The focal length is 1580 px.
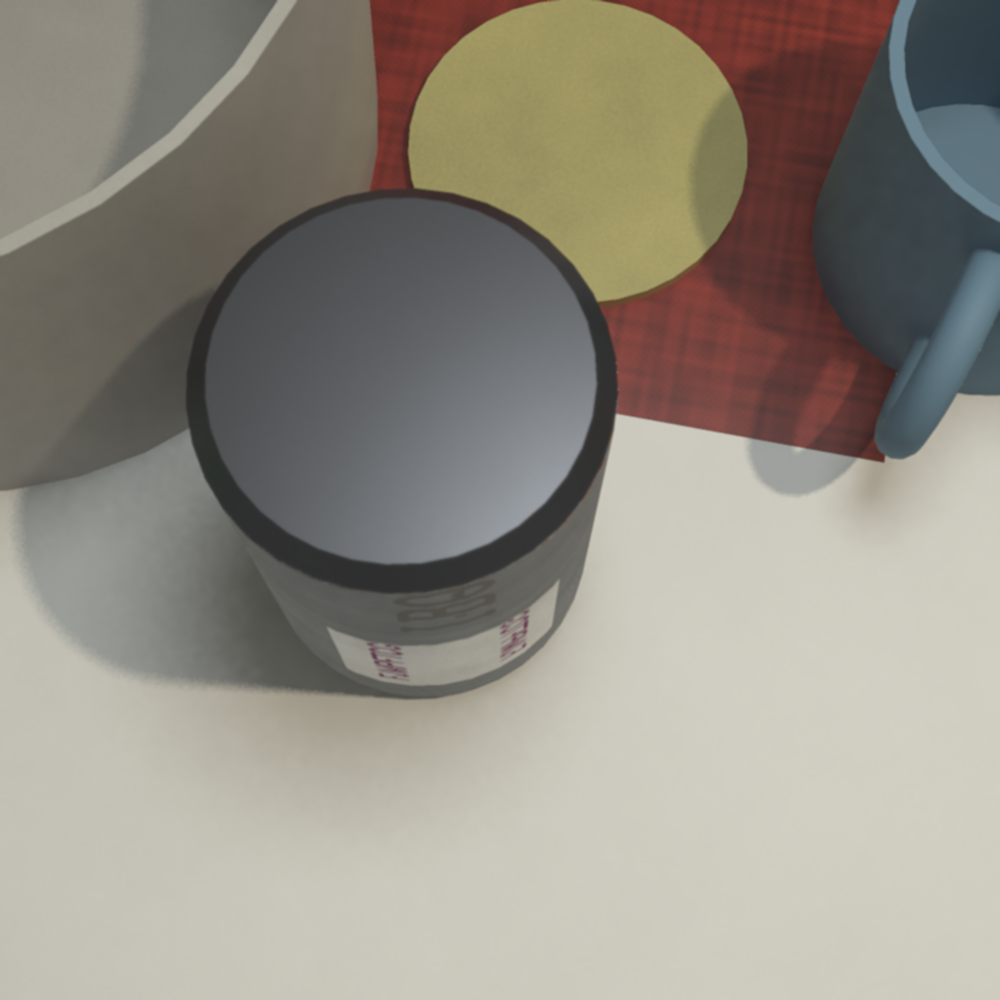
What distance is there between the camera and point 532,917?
348 mm

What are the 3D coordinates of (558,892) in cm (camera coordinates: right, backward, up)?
(1.3, -34.9, -8.7)

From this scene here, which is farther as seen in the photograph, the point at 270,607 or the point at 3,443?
the point at 270,607

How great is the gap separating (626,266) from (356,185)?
68mm

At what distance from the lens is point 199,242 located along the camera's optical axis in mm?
306

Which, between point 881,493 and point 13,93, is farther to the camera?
point 13,93

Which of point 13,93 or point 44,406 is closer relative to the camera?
point 44,406

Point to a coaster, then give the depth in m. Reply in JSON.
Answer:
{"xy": [588, 139], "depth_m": 0.398}

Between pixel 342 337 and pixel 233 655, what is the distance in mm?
120

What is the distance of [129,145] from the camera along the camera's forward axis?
397 millimetres

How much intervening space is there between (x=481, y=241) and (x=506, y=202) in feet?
0.402

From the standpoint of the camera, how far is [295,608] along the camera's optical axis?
0.305 meters

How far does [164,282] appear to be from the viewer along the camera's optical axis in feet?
1.013

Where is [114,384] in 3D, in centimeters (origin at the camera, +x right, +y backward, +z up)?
(-8.2, -33.5, 2.4)

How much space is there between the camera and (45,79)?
402 millimetres

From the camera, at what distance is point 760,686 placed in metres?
0.362

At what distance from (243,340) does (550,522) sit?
6.1cm

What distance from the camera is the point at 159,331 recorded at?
32.5 centimetres
